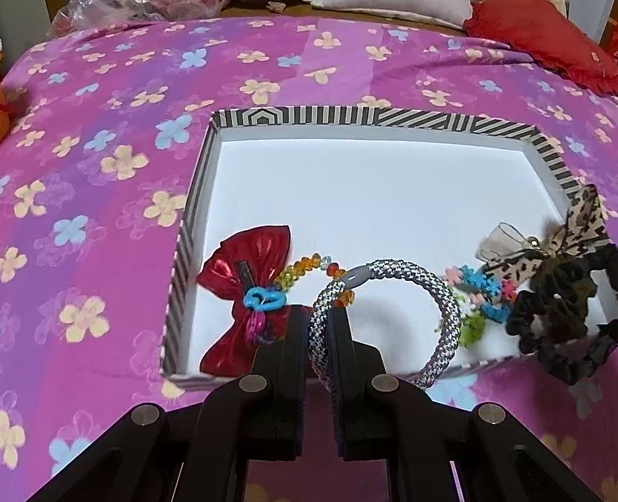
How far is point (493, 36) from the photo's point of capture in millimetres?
575

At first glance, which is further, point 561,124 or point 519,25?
point 519,25

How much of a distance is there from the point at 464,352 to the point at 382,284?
0.233 ft

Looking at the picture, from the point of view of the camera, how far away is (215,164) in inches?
11.02

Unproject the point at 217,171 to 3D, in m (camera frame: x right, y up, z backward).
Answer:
(-0.078, 0.067, -0.282)

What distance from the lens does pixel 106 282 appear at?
0.22 meters

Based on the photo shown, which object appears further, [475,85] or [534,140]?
[475,85]

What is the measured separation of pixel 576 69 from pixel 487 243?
61.0cm

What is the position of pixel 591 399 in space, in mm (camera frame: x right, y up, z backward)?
(204, -112, -172)

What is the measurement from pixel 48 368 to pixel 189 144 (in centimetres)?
23.3

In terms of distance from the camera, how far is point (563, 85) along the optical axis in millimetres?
465

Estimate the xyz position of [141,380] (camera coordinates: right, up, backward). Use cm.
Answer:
(-10.2, -8.0, -18.5)

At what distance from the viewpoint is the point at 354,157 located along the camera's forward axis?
296 millimetres

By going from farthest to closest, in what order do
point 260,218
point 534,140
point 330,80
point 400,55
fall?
point 400,55
point 330,80
point 534,140
point 260,218

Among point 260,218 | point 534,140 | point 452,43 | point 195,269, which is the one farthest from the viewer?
point 452,43

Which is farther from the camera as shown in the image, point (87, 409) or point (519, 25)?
point (519, 25)

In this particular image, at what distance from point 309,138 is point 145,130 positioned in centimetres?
17.3

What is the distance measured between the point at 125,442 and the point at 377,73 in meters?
0.43

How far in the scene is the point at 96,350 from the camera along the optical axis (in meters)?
0.19

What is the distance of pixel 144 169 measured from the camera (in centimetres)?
28.8

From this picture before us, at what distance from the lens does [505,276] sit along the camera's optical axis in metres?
0.21

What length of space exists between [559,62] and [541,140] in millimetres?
441

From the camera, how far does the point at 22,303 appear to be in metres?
0.20
